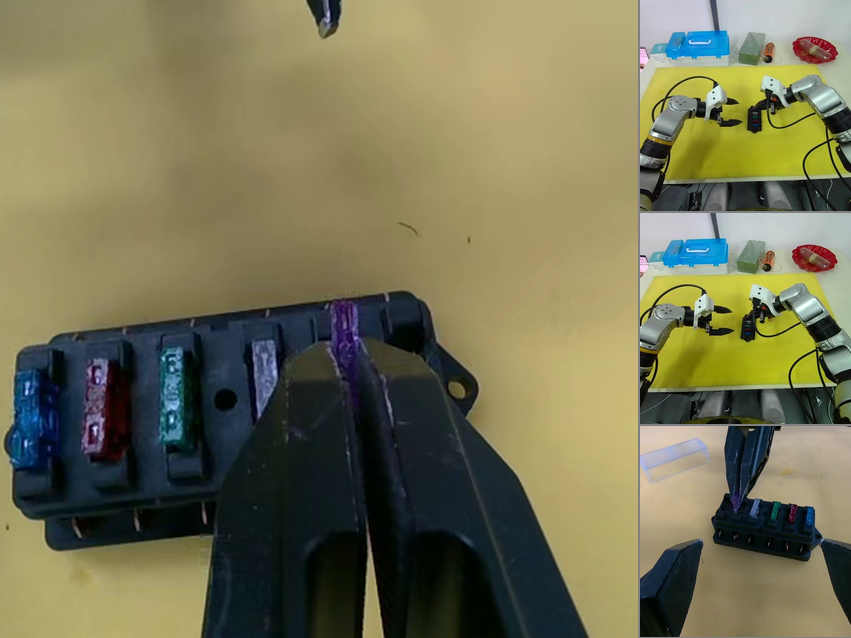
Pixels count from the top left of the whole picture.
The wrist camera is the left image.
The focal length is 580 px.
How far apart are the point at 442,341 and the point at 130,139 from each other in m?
0.10

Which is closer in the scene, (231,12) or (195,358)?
(195,358)

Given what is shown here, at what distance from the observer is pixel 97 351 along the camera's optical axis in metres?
0.12

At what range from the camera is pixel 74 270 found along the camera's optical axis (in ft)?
0.51

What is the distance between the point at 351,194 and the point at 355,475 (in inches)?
4.40

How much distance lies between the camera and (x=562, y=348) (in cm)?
14.8

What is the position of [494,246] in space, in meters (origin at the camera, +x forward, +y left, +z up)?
(0.157, -0.047, 0.019)

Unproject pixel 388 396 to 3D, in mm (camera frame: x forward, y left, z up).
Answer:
(75, -9, -10)

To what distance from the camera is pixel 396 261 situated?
0.16 metres

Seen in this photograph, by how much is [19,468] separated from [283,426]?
0.240ft

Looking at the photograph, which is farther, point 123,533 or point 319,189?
point 319,189

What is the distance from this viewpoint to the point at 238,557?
0.06 metres

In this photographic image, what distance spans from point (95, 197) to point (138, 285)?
3.0 centimetres

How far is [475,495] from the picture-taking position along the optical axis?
2.51 inches

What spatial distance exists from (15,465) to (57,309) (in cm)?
5.1

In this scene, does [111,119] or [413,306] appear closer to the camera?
[413,306]

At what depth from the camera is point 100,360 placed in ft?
0.40

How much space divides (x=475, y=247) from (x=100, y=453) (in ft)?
0.35

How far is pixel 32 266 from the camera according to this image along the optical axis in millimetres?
156

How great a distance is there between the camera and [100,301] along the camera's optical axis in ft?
0.50

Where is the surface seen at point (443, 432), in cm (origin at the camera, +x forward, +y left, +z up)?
(7.0, -1.5, -1.4)
